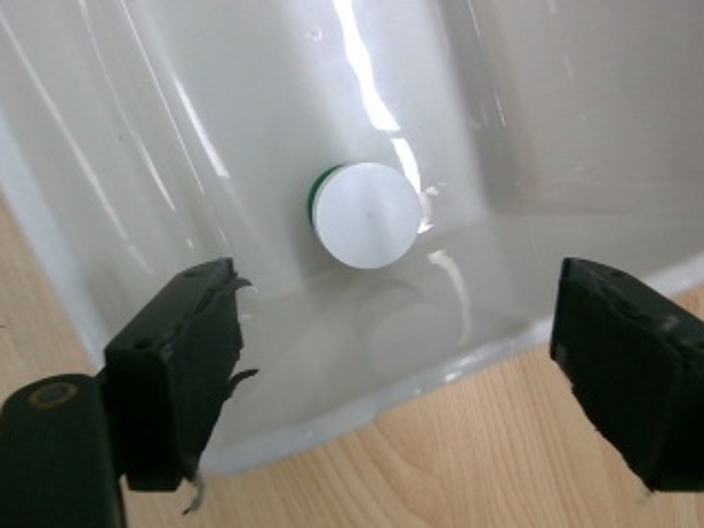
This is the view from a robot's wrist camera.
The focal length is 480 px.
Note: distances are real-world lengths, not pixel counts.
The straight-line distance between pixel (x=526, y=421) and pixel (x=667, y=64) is 188 mm.
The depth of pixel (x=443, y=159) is 233 mm.
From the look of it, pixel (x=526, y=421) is 264 mm from the camera.
